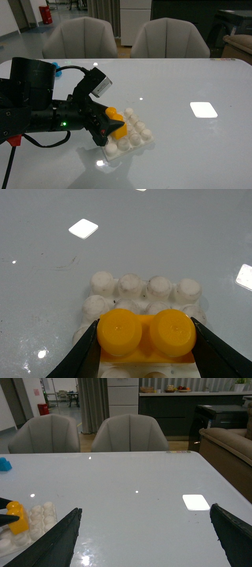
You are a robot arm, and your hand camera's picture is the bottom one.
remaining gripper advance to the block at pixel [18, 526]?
176mm along the approach axis.
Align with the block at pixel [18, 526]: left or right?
Left, judging by the image.
